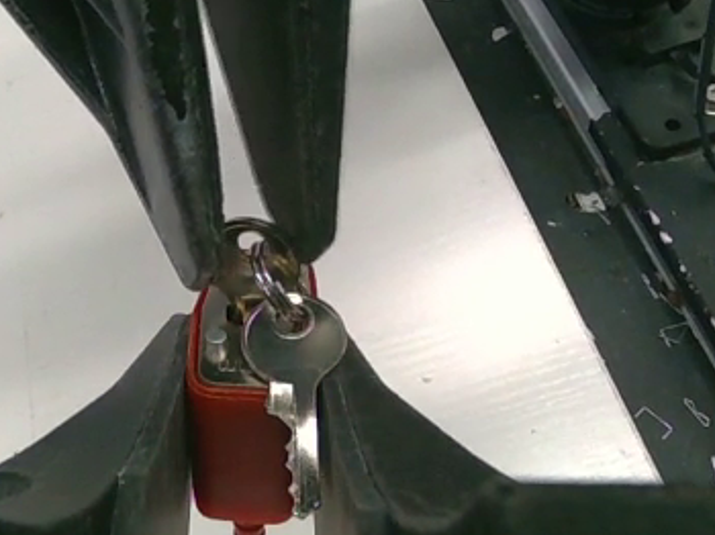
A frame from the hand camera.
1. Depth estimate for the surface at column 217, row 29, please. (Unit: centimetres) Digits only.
11.5
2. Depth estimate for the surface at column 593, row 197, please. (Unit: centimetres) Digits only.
37.5
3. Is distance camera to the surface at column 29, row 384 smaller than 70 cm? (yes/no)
Yes.
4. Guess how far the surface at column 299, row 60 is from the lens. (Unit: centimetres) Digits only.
9.7
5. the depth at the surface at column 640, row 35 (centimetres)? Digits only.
37.7
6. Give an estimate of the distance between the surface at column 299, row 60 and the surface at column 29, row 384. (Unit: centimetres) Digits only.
30.3
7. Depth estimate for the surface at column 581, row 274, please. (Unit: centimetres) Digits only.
35.6
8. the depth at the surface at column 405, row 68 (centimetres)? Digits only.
40.6
